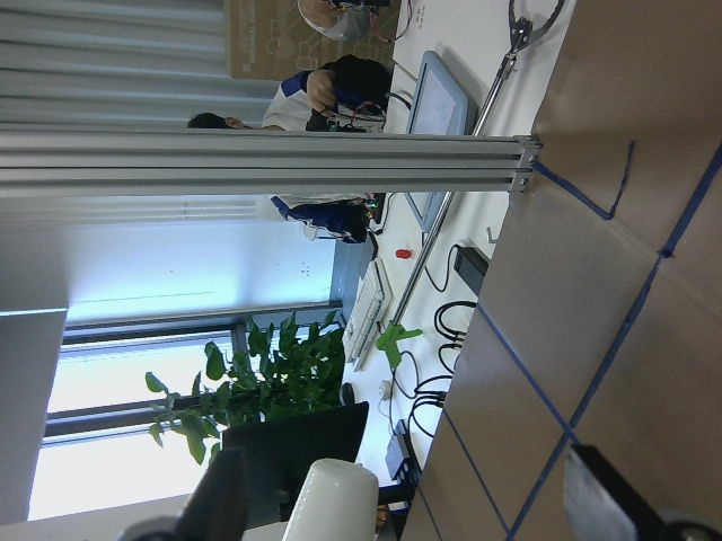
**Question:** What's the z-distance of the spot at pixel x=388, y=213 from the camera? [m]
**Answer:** 1.322

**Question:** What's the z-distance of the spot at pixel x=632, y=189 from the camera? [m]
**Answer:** 0.506

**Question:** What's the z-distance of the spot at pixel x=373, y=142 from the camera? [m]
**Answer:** 0.560

